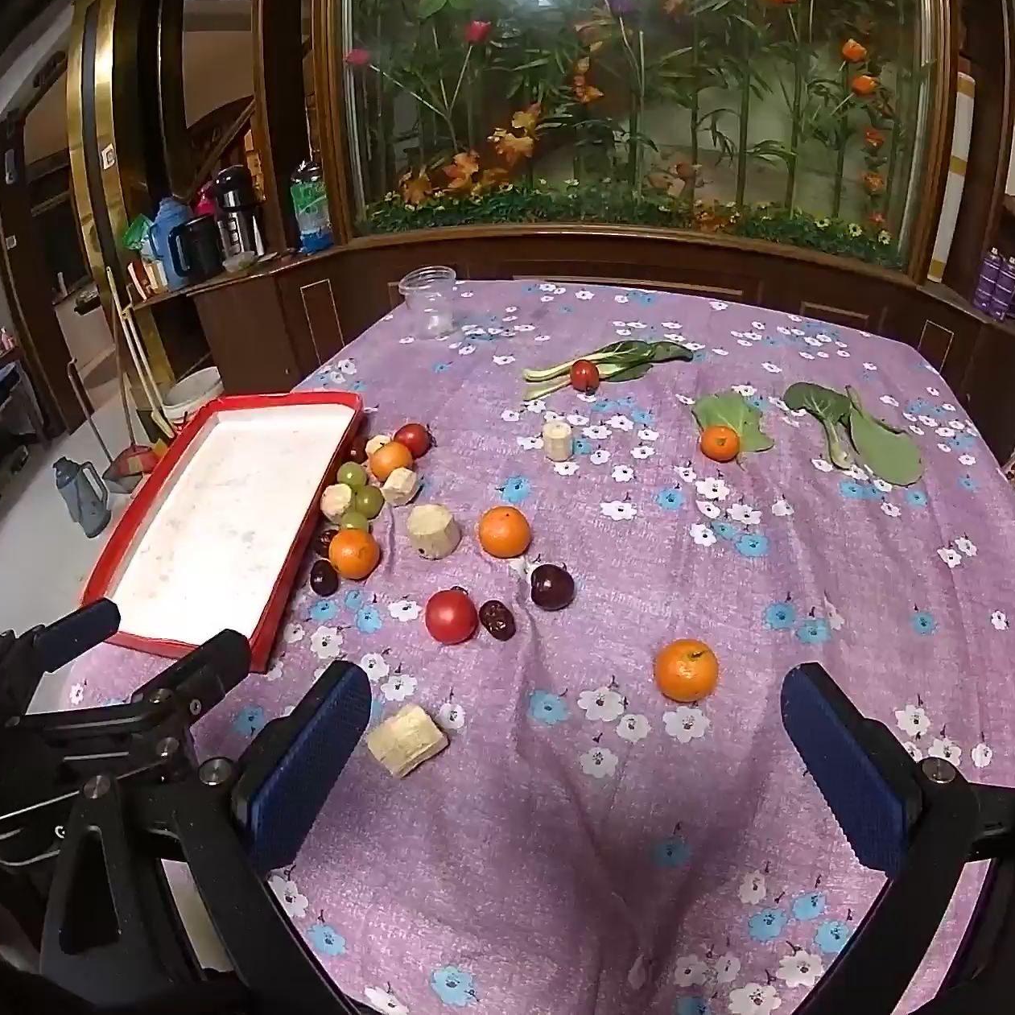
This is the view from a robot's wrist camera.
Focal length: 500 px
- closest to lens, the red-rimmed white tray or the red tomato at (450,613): The red tomato
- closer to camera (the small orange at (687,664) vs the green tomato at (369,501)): The small orange
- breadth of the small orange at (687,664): 3.5 cm
